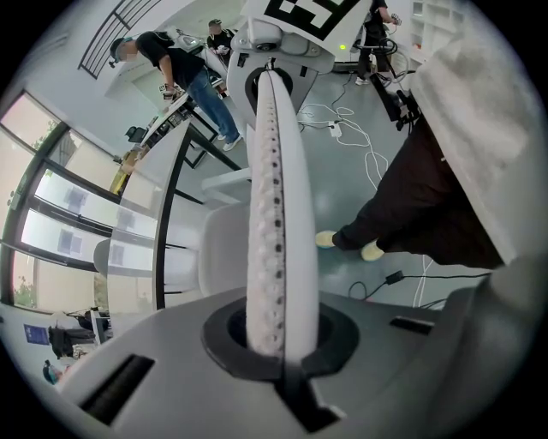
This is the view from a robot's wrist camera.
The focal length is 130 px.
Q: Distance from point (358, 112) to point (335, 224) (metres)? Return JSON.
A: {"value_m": 1.391}
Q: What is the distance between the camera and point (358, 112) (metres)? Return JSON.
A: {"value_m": 1.071}
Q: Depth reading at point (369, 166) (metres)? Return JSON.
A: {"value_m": 0.876}
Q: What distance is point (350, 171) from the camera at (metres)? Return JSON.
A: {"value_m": 0.920}
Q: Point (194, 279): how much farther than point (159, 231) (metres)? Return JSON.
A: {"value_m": 0.809}
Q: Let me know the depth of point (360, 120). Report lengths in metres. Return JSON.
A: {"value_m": 1.031}
